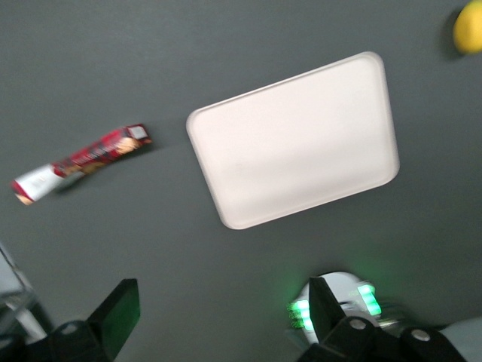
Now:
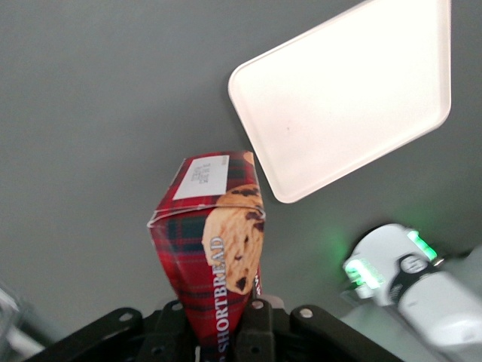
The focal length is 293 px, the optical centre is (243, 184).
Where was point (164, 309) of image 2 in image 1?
on the gripper
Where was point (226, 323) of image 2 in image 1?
moved
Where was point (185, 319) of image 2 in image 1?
on the gripper
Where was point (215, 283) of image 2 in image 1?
moved
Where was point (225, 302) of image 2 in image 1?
moved
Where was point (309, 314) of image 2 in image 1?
on the gripper
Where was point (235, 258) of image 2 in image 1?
moved
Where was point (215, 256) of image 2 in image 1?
out of view
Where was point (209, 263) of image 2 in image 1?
moved
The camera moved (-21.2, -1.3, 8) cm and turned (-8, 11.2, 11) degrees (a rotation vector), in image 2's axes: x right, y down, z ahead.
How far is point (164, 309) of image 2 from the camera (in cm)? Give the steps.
In image 1: it moves with the camera, so can't triangulate
Depth by eye ≈ 11.6 cm
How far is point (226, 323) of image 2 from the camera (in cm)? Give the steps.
In image 1: it moved, so can't triangulate
Depth by eye ≈ 9.9 cm
